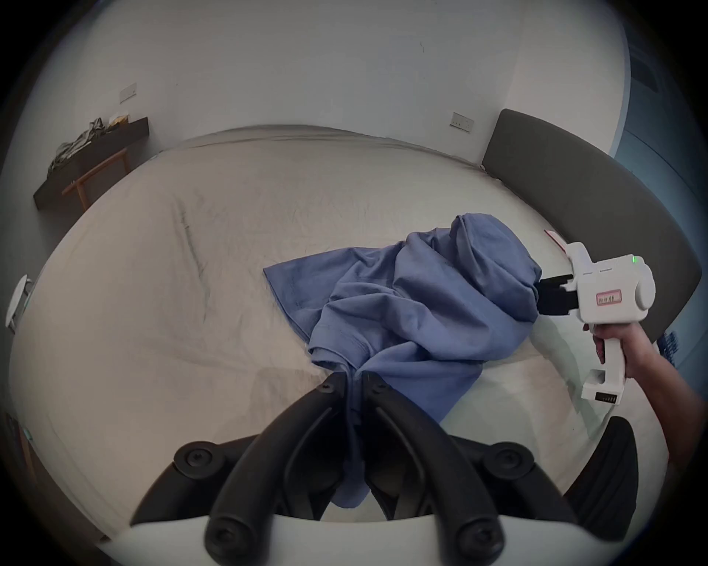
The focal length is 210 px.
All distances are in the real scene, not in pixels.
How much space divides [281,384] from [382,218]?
1.016 feet

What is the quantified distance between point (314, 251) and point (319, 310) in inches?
3.98

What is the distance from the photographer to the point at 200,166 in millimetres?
456

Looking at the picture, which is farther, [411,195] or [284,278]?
[411,195]

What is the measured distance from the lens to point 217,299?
0.657 feet

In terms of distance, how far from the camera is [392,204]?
1.348 feet

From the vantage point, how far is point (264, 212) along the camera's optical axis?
1.050 ft

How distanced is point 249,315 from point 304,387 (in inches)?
3.62

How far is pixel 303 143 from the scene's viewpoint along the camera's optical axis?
676 mm

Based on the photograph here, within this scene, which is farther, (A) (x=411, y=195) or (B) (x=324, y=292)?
(A) (x=411, y=195)

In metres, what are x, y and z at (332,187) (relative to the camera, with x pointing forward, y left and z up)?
(0.417, 0.048, 0.206)

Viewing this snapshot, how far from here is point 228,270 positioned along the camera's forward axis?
229 mm

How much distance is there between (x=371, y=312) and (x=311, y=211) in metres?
0.238

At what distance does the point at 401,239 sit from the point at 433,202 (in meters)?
0.222

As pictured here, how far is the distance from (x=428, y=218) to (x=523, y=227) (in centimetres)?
44.7

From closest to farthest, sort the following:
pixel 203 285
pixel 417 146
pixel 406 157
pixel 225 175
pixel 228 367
pixel 228 367 < pixel 203 285 < pixel 225 175 < pixel 406 157 < pixel 417 146

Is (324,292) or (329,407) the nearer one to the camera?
(329,407)

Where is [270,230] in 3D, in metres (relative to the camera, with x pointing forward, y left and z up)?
(0.290, 0.124, 0.080)

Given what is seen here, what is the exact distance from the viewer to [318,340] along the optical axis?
16.3 centimetres

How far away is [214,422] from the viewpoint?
0.123 m

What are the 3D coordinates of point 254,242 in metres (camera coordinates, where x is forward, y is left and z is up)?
(0.268, 0.139, 0.058)

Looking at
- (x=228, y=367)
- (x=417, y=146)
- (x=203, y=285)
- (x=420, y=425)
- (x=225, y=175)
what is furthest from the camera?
(x=417, y=146)

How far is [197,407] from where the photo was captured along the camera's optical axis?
0.126 m
